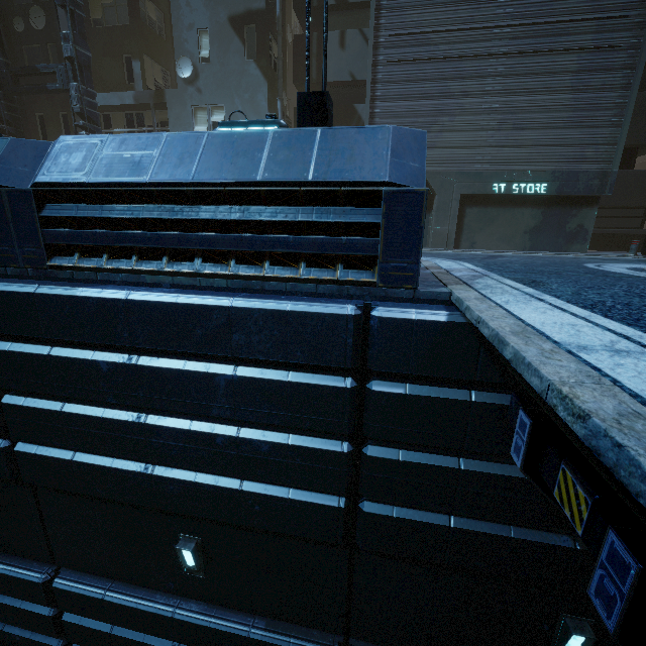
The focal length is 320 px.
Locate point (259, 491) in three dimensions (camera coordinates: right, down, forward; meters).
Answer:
(-0.94, 2.50, 4.80)

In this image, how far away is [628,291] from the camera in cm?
429

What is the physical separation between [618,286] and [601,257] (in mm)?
8325

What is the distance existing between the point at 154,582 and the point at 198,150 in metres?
7.66

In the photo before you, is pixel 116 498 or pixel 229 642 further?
pixel 229 642

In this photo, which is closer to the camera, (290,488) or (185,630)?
(290,488)

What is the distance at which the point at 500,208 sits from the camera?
13172 mm

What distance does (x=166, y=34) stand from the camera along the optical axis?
1866 centimetres

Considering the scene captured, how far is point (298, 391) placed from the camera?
421 centimetres

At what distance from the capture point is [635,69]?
36.3 feet

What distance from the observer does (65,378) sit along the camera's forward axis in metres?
4.91

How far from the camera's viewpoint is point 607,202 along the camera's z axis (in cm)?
1471

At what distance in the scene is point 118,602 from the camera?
6191 mm

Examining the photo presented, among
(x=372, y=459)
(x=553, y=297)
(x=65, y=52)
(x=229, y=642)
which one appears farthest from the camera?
(x=65, y=52)

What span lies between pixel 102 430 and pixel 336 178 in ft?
16.8

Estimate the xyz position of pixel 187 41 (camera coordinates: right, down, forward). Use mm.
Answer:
(-6246, -12932, 14859)

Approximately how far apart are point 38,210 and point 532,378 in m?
6.42

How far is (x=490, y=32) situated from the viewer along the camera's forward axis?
37.9ft

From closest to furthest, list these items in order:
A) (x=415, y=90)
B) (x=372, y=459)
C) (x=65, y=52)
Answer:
1. (x=372, y=459)
2. (x=415, y=90)
3. (x=65, y=52)

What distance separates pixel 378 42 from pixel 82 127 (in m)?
13.6

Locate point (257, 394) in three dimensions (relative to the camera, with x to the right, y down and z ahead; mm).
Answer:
(-874, 955, 4336)

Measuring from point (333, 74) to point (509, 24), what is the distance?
7388mm

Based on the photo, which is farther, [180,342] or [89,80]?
[89,80]
